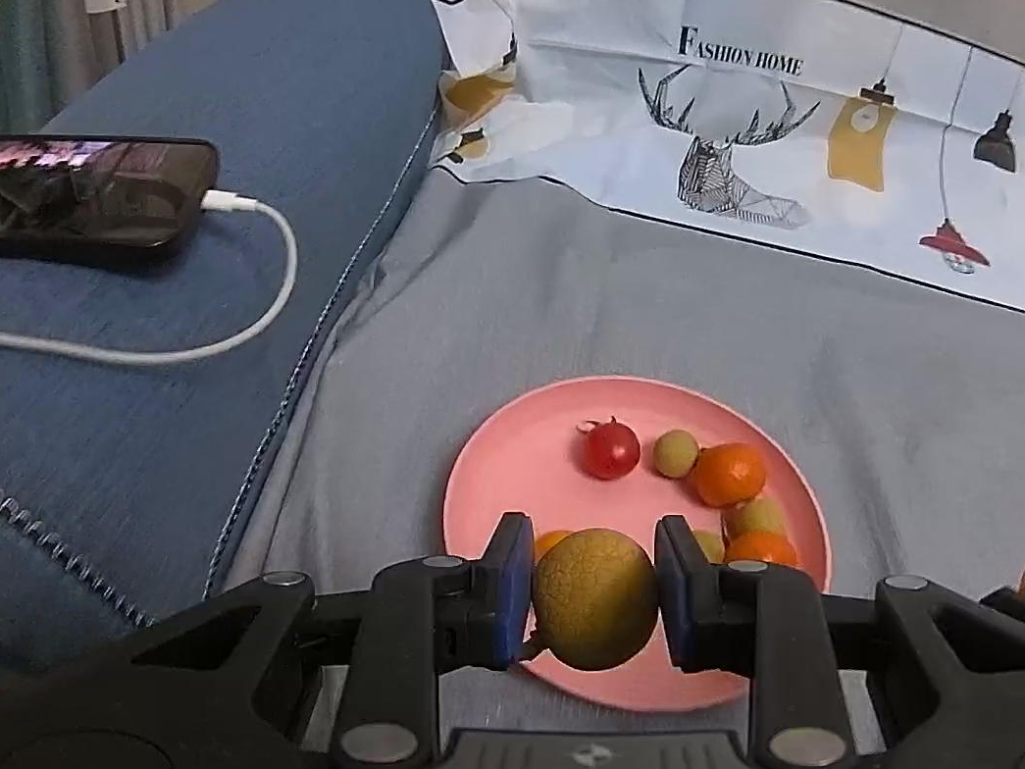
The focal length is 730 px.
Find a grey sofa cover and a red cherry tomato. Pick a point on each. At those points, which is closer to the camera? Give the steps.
Grey sofa cover: pixel (912, 386), depth ≈ 49.0 cm
Red cherry tomato: pixel (613, 450), depth ≈ 38.2 cm
Compare the depths: 38.2 < 49.0
Closer to the camera: red cherry tomato
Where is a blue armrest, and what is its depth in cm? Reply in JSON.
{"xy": [128, 328], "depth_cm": 22.9}
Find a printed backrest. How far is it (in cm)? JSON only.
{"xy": [814, 141], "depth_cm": 67.1}
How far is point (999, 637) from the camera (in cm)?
7.8
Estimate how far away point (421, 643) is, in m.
0.079
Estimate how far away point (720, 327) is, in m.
0.502
